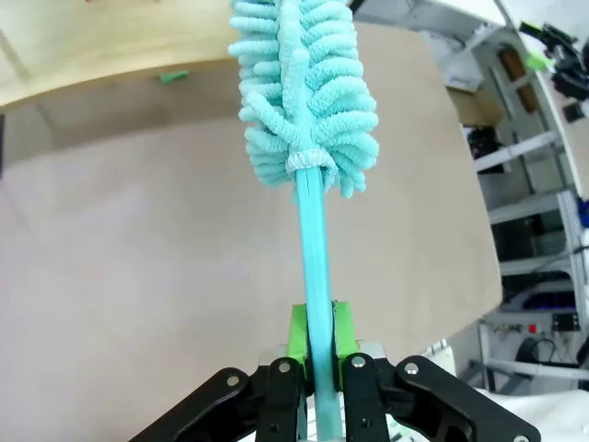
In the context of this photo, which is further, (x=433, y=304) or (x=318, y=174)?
(x=433, y=304)

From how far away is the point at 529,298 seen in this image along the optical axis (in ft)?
5.770

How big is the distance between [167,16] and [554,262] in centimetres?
172.8

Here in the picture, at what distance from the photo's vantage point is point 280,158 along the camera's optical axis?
0.419 feet

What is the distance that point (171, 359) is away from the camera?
36.8 cm

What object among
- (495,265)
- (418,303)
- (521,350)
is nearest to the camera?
(418,303)

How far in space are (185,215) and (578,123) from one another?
1.765 meters

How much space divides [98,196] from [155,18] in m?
0.223

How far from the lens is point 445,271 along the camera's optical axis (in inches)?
21.46

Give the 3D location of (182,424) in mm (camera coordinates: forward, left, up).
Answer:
(81, 33, -57)

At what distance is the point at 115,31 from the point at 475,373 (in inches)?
85.26

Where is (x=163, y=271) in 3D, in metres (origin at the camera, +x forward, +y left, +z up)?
(0.382, 0.163, -0.054)

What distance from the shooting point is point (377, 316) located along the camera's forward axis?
0.481m

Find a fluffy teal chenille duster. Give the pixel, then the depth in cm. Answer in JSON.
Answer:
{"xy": [304, 102], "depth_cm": 11.8}

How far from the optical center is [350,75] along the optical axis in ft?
0.396

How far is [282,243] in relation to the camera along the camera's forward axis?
443 mm

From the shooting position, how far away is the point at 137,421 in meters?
0.336

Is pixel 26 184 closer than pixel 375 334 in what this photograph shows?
Yes
